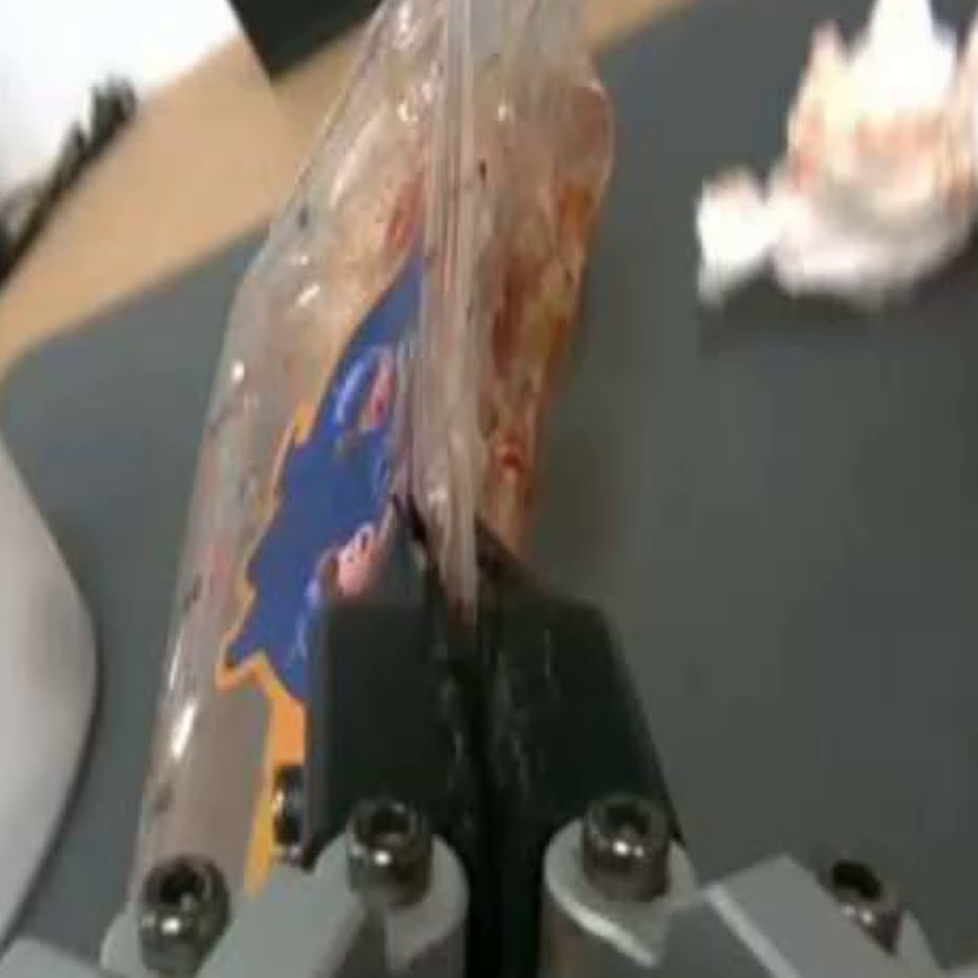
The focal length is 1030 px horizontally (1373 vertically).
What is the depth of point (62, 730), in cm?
31.8
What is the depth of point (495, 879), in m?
0.101
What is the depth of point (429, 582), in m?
0.129
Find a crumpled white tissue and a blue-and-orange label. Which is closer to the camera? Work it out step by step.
Crumpled white tissue: at (872, 166), depth ≈ 22.7 cm
Blue-and-orange label: at (389, 389), depth ≈ 16.2 cm
Depths: 16.2 < 22.7
Answer: blue-and-orange label
